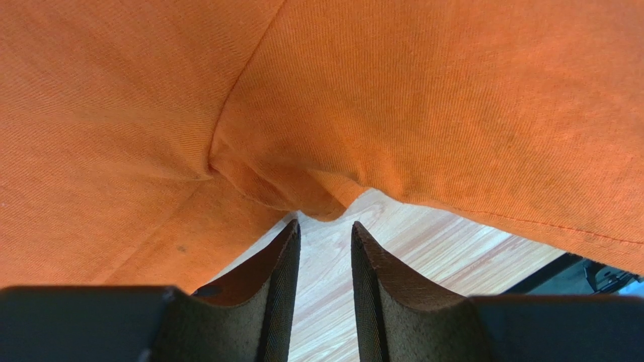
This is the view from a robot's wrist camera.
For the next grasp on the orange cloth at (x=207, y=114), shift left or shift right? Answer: left
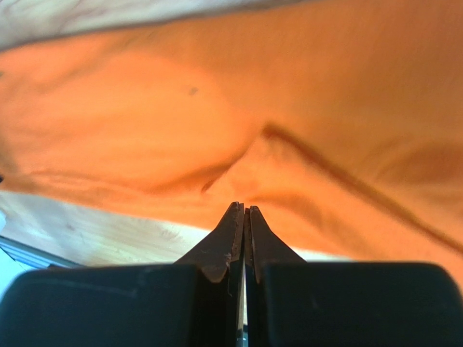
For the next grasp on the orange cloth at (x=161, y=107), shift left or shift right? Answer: left
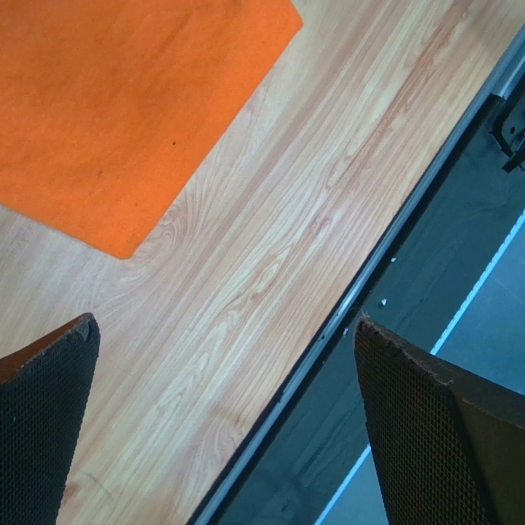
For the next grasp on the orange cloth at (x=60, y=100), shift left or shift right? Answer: left
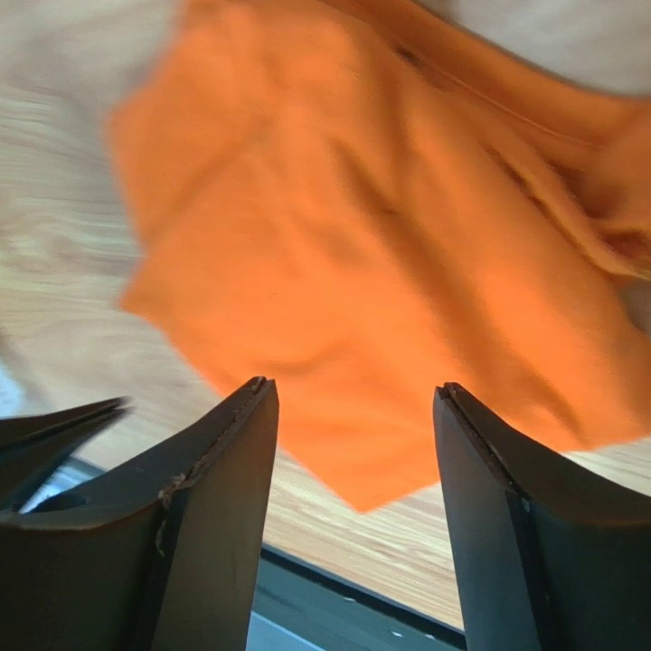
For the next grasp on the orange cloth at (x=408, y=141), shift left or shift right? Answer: right
